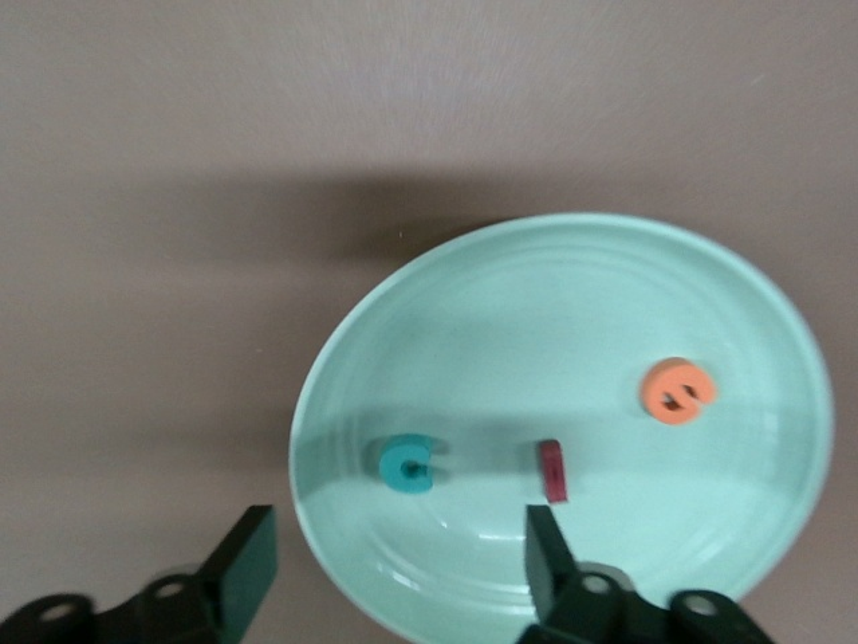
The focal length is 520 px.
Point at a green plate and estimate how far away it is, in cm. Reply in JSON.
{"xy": [402, 322], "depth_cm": 18.6}
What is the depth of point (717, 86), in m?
0.17
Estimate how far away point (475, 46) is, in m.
0.17
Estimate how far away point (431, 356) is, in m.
0.20
